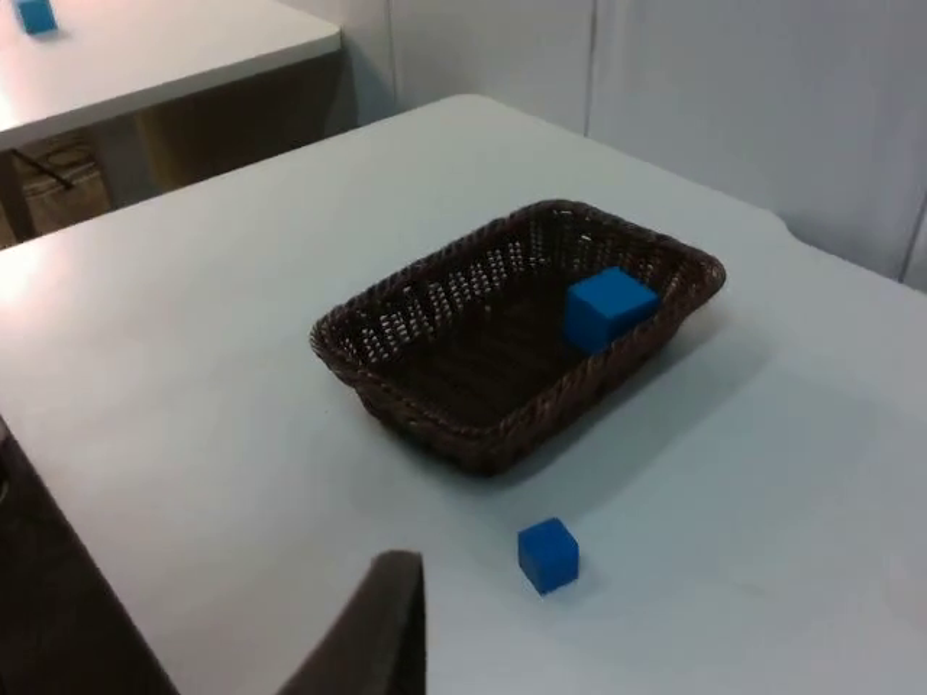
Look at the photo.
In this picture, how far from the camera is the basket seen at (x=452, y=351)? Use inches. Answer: Its depth is about 27.9 inches.
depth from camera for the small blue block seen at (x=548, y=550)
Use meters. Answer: Somewhere near 0.521 meters.
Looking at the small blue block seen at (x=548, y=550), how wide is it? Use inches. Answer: About 1.4 inches, judging by the image.
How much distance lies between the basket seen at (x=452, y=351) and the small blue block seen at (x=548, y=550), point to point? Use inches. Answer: Roughly 9.1 inches in a straight line.
